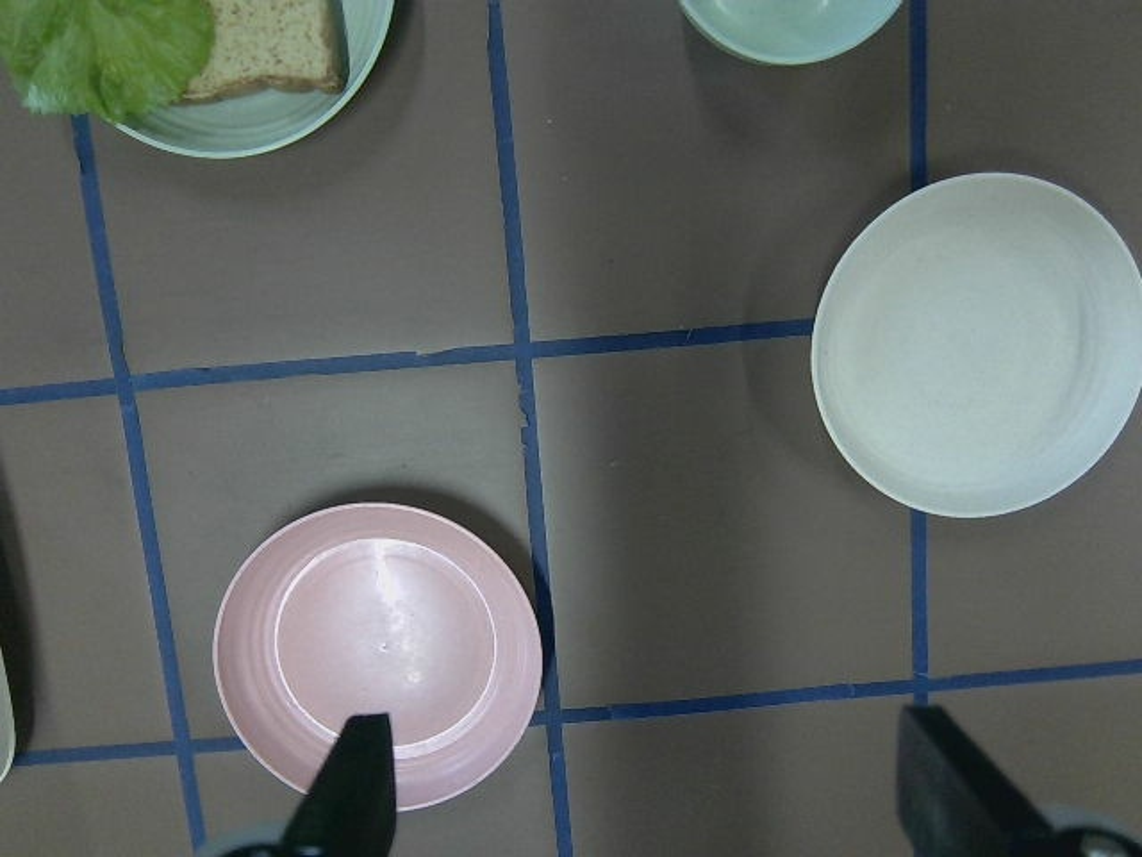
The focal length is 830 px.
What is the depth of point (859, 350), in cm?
50.1
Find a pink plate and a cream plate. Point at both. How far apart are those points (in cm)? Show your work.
Pink plate: at (379, 656), depth: about 53.5 cm
Cream plate: at (980, 345), depth: about 50.4 cm
Difference in the image plane: about 42.4 cm
Depth difference = 53.5 - 50.4 = 3.1 cm
Straight-line distance = sqrt(difference in the image plane^2 + depth difference^2) = sqrt(42.4^2 + 3.1^2) = 42.5 cm
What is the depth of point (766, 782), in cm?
55.6
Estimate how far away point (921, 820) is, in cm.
13.8
